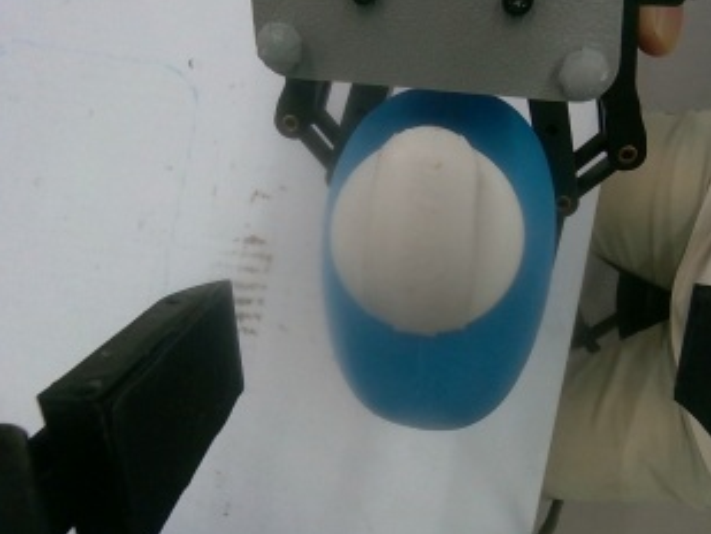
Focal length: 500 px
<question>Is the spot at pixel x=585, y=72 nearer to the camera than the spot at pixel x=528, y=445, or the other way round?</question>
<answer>spot at pixel x=585, y=72</answer>
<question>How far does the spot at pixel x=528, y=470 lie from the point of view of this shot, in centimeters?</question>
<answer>34.6</answer>
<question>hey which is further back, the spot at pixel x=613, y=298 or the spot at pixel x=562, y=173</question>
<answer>spot at pixel x=613, y=298</answer>
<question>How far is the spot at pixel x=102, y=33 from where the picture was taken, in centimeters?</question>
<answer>39.7</answer>
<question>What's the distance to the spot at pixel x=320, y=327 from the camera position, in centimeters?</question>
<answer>37.0</answer>
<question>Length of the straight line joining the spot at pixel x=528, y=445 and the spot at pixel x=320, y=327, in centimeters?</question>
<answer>17.2</answer>
